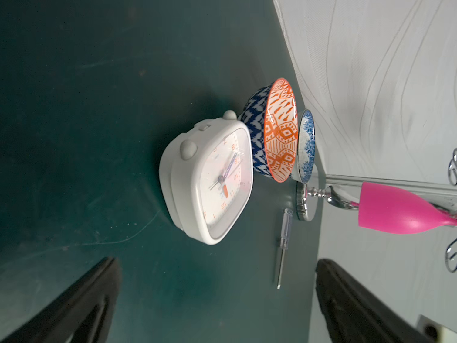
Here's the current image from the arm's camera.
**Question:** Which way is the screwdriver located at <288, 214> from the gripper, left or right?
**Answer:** right

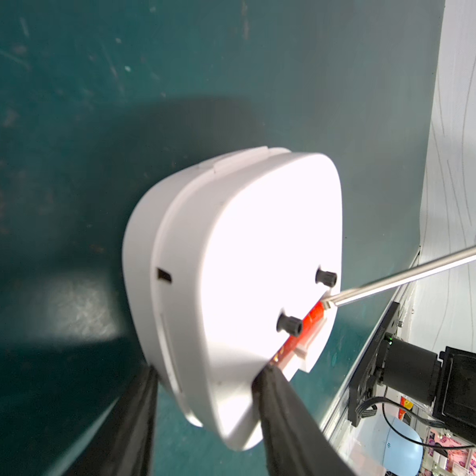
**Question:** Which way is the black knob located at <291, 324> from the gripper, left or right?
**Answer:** right

